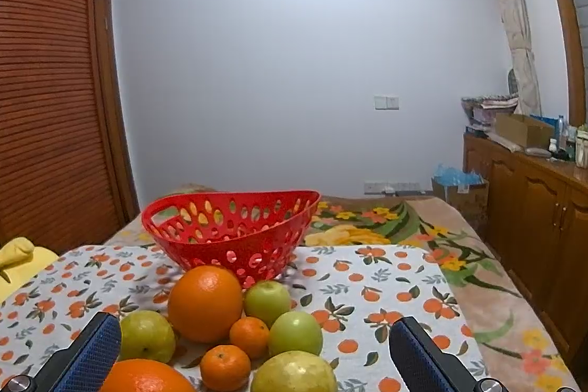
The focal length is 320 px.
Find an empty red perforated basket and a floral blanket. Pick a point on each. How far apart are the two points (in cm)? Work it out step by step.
Empty red perforated basket: pixel (236, 224), depth ≈ 54.6 cm
Floral blanket: pixel (394, 222), depth ≈ 123.1 cm
Gap in the image plane ≈ 59.8 cm
Depth gap = 123.1 - 54.6 = 68.5 cm
Total distance = √(gap in the image plane² + depth gap²) = √(59.8² + 68.5²) = 90.9 cm
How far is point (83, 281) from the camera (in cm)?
48.1
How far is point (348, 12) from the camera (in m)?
1.78
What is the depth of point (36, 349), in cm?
32.1
